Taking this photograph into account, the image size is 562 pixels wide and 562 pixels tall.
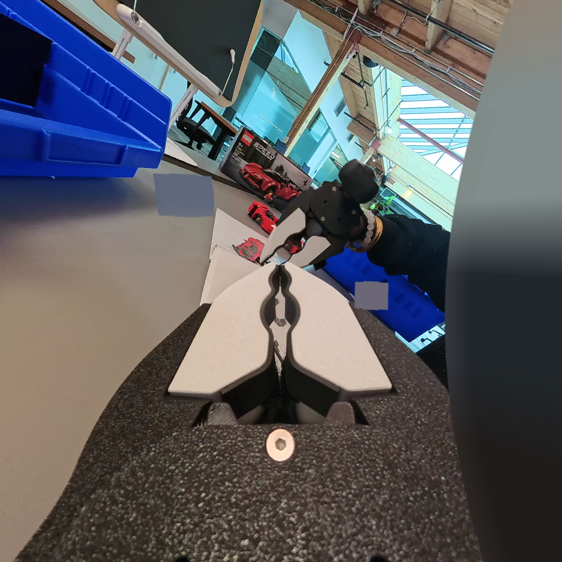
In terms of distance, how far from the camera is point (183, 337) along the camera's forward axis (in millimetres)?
81

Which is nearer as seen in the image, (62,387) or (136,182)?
(62,387)

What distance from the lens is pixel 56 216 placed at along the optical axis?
187mm

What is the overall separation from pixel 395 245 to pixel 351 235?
11.2 cm

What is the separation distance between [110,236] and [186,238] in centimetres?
8.7

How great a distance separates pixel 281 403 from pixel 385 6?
18.729 feet

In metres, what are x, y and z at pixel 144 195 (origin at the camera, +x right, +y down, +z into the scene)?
(-0.175, -0.109, 0.303)

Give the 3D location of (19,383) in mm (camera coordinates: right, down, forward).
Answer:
(-114, 45, 103)

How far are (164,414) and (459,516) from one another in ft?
0.207

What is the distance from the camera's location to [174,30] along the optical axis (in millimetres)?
405

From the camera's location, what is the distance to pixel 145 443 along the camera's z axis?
5.4 centimetres

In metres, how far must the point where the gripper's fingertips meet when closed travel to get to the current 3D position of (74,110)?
0.336

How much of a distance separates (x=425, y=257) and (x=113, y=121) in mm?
502

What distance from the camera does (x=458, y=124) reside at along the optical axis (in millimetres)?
4869

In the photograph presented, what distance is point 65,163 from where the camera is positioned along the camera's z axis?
0.188 metres

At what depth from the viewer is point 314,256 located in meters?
0.324

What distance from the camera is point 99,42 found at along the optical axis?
118.8 cm

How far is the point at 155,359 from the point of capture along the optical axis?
73 millimetres

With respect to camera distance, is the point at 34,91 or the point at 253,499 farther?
the point at 34,91

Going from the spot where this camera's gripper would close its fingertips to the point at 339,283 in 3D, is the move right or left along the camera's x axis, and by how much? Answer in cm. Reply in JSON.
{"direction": "right", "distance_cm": 13.9}

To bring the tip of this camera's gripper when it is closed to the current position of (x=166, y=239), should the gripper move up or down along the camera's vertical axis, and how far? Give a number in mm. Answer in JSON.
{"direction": "up", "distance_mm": 37}

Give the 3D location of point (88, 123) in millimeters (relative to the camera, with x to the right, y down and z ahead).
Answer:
(-229, -187, 281)

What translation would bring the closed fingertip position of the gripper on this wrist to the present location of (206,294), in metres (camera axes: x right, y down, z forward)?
(-0.068, 0.021, 0.073)

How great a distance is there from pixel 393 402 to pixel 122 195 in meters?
0.327

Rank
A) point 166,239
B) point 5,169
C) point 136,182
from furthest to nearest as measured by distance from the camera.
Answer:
point 136,182, point 166,239, point 5,169

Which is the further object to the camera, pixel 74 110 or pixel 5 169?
pixel 74 110

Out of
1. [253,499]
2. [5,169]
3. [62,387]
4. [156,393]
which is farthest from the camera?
[5,169]
